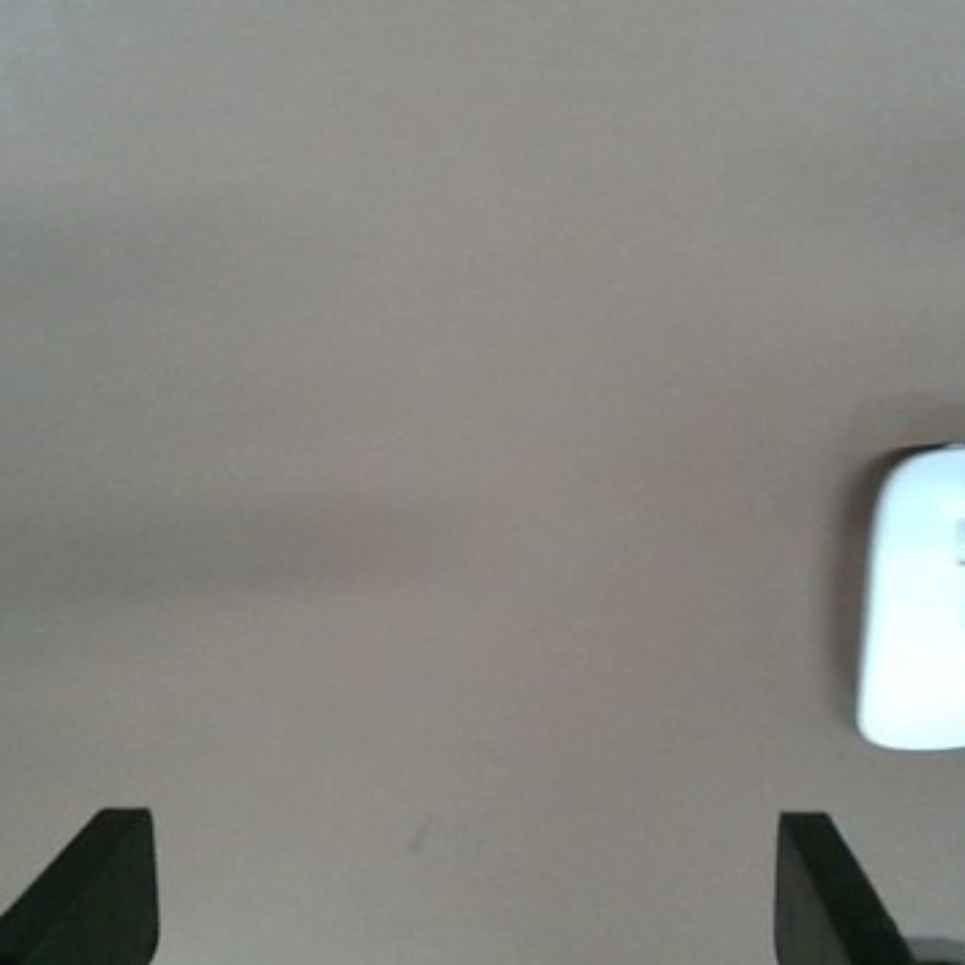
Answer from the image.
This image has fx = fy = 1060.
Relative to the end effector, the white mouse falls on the right.
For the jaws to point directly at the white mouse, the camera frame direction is up.
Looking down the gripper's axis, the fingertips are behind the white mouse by 6.8 in.
